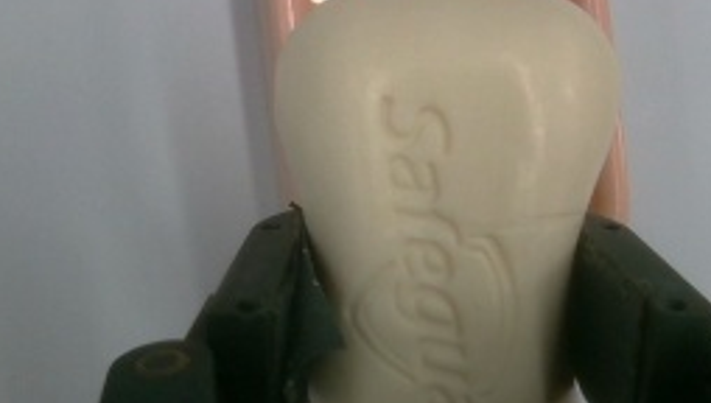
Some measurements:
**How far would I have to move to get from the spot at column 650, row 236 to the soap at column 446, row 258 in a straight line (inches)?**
5.4

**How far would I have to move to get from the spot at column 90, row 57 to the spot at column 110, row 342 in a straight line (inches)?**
2.9

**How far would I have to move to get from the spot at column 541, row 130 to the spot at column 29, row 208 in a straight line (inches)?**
5.2

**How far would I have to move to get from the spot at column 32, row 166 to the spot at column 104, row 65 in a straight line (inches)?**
1.2

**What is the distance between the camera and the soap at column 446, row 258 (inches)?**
3.2

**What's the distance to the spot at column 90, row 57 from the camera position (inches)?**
6.2

